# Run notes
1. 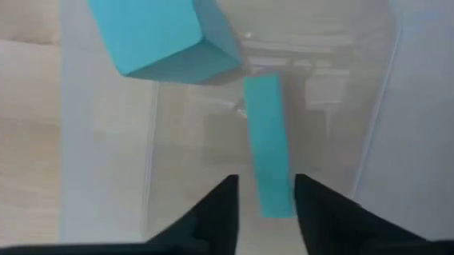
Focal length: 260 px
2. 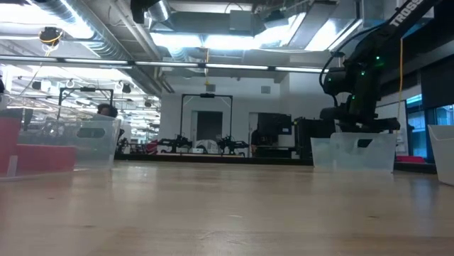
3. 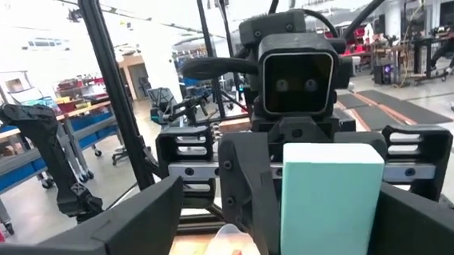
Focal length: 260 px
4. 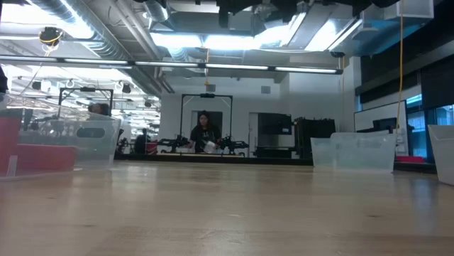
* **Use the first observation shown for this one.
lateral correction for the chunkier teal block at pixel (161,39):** left
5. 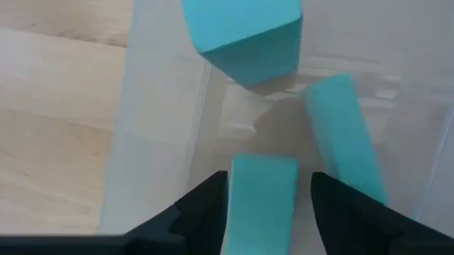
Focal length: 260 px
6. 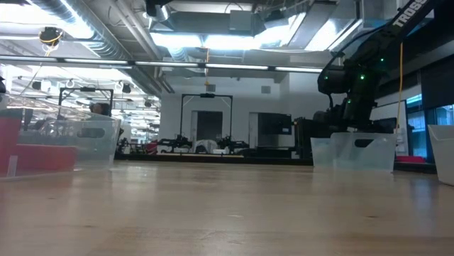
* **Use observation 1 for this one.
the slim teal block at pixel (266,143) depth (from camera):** 11.2 cm
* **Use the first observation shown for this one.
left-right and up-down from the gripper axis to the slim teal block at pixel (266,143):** left 0.2 cm, up 1.5 cm
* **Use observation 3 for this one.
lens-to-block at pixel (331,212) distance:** 8.6 cm
